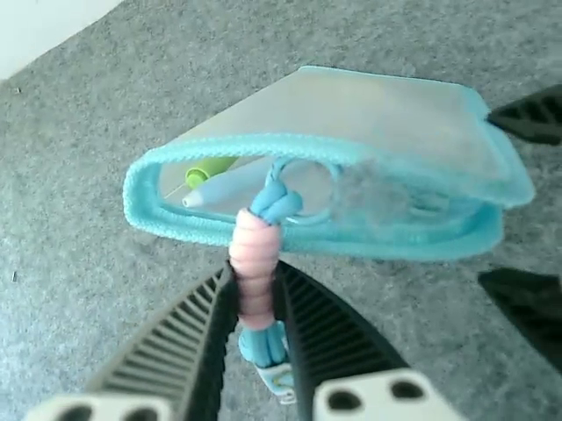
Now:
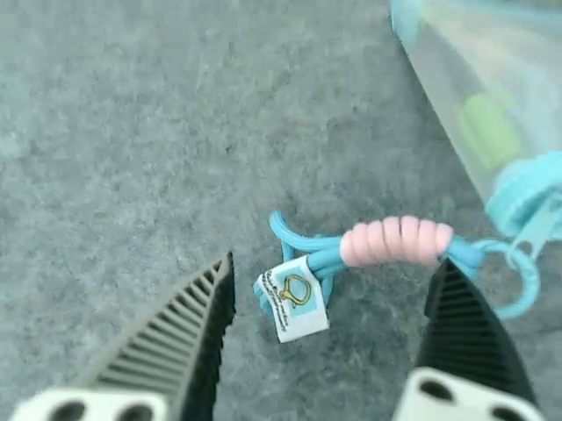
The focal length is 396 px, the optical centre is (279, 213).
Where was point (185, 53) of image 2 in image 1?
[243, 53]
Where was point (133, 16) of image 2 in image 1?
[193, 32]
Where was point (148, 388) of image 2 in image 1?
on the gripper
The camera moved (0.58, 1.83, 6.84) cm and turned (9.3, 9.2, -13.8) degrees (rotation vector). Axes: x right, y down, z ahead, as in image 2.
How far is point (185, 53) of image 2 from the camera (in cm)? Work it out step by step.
Match in image 1: (243, 53)
Lens distortion: small
Corrected for the turn = (243, 53) rotated by (-9.3, -9.2, 13.8) degrees = (212, 110)
Shift in y = 110 − 53 = 57 px
Pixels from centre = 110 − 213 = -103 px
Depth = (focal length × move down − pixels from centre × move ahead) / shift = (396 × 1.83 − (-103) × 6.84) / 57 = (724.68 − (-704.52)) / 57 = 1429.2 / 57 = 25.1 cm
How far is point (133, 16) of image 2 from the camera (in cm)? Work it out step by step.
Match in image 1: (193, 32)
Lens distortion: small
Corrected for the turn = (193, 32) rotated by (-9.3, -9.2, 13.8) degrees = (170, 77)
Shift in y = 77 − 16 = 61 px
Pixels from centre = 77 − 213 = -136 px
Depth = (focal length × move down − pixels from centre × move ahead) / shift = (396 × 1.83 − (-136) × 6.84) / 61 = (724.68 − (-930.24)) / 61 = 1654.92 / 61 = 27.1 cm
